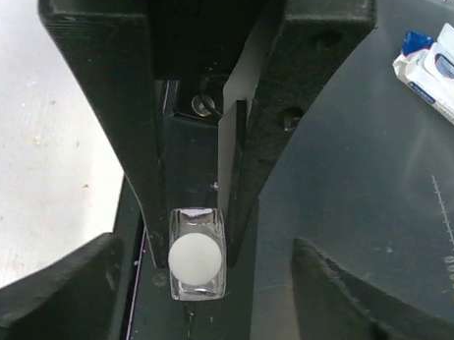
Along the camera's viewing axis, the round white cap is 4.9 inches out.
